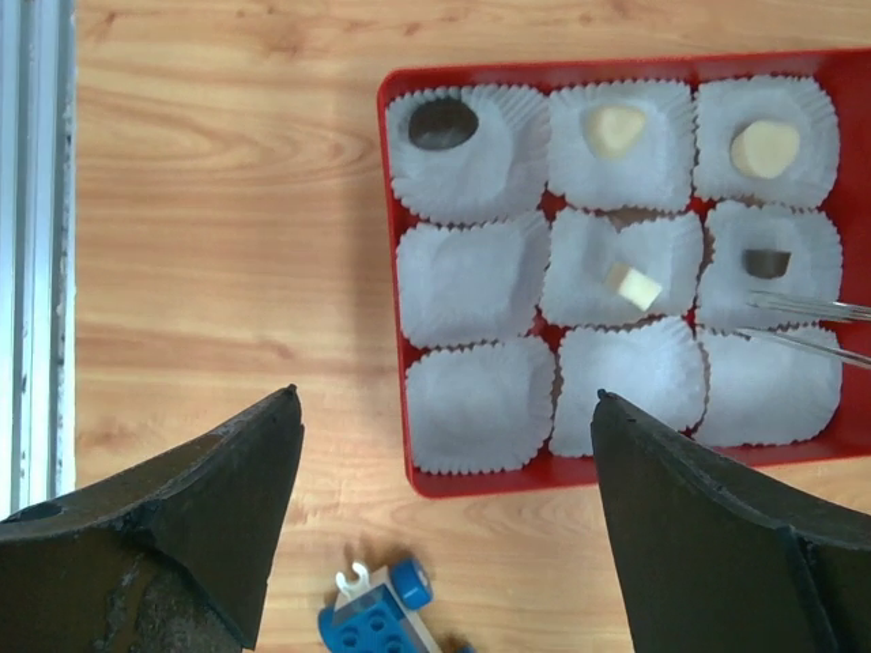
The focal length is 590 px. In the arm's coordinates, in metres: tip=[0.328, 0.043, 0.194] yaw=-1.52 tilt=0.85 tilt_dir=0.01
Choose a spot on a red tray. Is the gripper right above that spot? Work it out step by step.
Red tray: pixel (855, 74)
Going straight down, the gripper lands at: (433, 353)
Error right in the picture ≈ 0.213 m
Error up in the picture ≈ 0.145 m
Picture right, in the arm's axes = (cos(yaw), sin(yaw)) = (cos(-1.52), sin(-1.52)) = (0.051, -0.999)
Picture up, in the arm's axes = (-sin(yaw), cos(yaw)) = (0.999, 0.051)
Move = error right · picture right + error up · picture up = 0.213 · (0.051, -0.999) + 0.145 · (0.999, 0.051) = (0.156, -0.205) m
Target = tip + move = (0.328, 0.043) + (0.156, -0.205) = (0.484, -0.162) m
Distance to move = √(0.156² + (-0.205)²) = 0.258 m
Lined up (within 0.02 m)? 0.258 ≥ 0.02, so no
